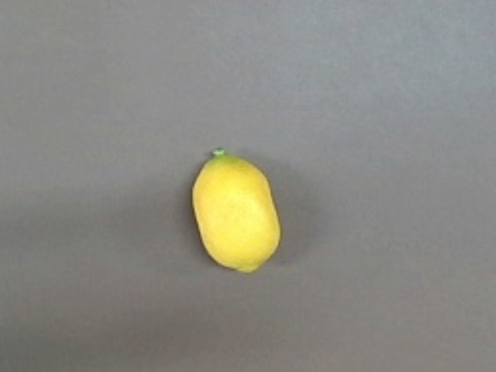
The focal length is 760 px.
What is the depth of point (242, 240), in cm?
55.4
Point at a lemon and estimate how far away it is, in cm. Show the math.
Pixel: (234, 205)
Edges: (219, 148), (250, 271)
Span in pixels = √((250 − 219)² + (271 − 148)²) = 127 px
Physical span ≈ 9.6 cm
Distance from the camera = focal length × physical span / span in pixels = 760 × 9.6 / 127 = 57.4 cm
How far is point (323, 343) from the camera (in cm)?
62.2
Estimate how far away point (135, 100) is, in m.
0.586
